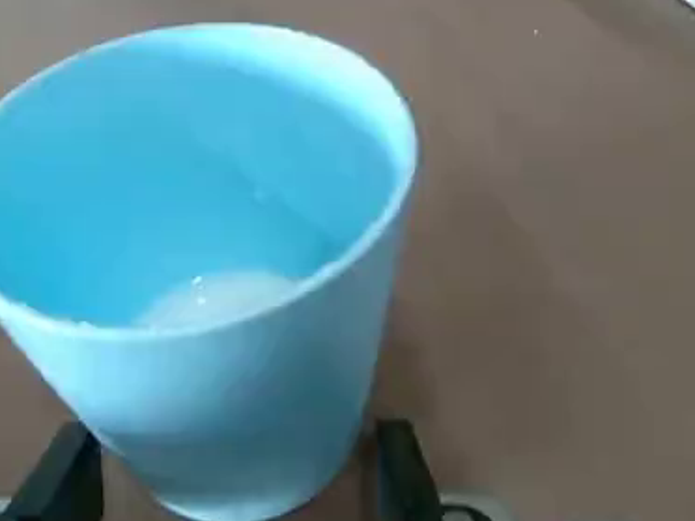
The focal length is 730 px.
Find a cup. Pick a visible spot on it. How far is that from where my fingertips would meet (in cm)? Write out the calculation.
Where the fingertips would meet: pixel (243, 443), depth ≈ 15.6 cm
Cup: pixel (225, 243), depth ≈ 16.8 cm
Ahead = object depth - fingertip depth = 16.8 - 15.6 = 1.2 cm
Right of the fingertips ≈ -0.5 cm
Down from the fingertips ≈ -4.2 cm
Straight-line distance = √(ahead² + right² + down²) = √(1.2² + (-0.5)² + (-4.2)²) = 4.4 cm
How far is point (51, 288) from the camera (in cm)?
13.8
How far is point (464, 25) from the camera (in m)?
0.298
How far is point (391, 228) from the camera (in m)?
0.102
